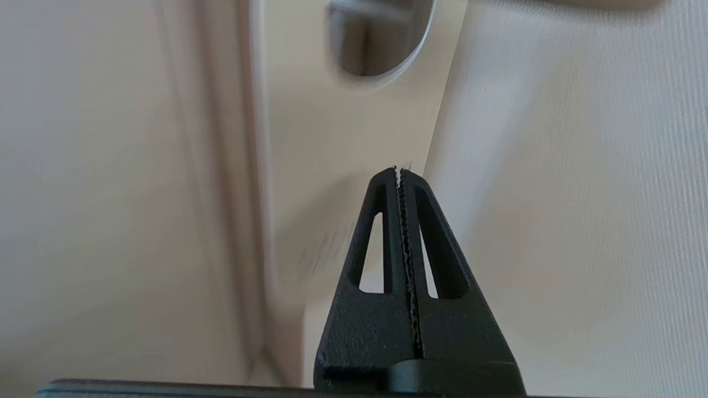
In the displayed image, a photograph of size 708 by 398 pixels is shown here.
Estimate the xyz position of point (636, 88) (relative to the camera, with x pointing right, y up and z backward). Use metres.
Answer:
(0.099, 0.039, -0.128)

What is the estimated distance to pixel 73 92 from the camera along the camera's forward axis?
0.446 m

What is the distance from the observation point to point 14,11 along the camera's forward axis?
1.262 ft

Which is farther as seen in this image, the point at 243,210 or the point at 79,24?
the point at 243,210

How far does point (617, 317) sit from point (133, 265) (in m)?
0.642

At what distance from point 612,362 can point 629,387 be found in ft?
0.039

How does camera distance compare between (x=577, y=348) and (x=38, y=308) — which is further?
(x=38, y=308)

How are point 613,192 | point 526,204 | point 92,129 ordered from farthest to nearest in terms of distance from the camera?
1. point 92,129
2. point 526,204
3. point 613,192

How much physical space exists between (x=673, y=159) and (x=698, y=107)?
18 mm

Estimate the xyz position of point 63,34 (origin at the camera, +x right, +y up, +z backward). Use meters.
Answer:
(-0.322, 0.183, -0.417)

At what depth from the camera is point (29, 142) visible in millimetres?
441

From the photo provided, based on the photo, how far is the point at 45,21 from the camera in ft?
1.319

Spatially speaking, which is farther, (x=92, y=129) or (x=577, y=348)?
(x=92, y=129)

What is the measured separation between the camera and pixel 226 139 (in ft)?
2.085

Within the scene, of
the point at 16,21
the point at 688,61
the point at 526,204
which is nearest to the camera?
the point at 688,61

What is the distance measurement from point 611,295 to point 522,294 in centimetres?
4.5

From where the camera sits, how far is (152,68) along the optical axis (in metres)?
0.489

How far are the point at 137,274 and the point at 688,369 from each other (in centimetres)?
67.5

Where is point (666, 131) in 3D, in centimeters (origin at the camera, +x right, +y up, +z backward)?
(10.8, 2.3, -12.6)

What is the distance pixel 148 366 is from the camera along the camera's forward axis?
2.336 feet

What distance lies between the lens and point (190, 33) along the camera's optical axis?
500 millimetres

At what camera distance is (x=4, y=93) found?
1.340ft

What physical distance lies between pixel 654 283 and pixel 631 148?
0.056 m
